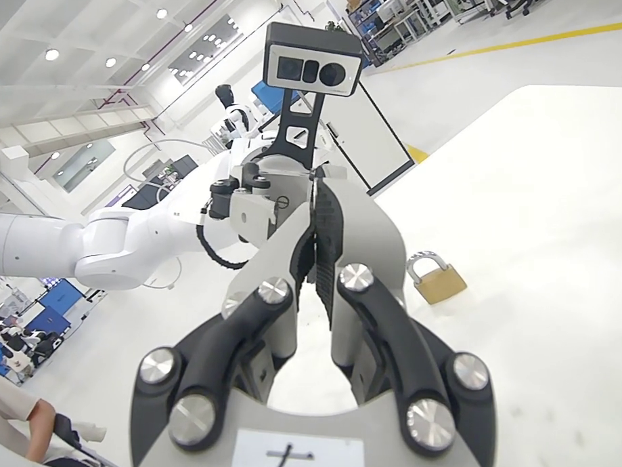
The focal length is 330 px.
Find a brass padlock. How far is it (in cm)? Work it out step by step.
Pixel: (436, 278)
Edges: (417, 289), (449, 264)
Size in the image = √((449 − 417)² + (289 − 264)²) = 41 px
Actual size ≈ 4.2 cm
Depth = focal length × actual size ÷ size in the image = 330 × 4.2 ÷ 41 = 33.8 cm
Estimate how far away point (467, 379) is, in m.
0.067
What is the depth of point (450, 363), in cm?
7.1
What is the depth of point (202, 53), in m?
5.572
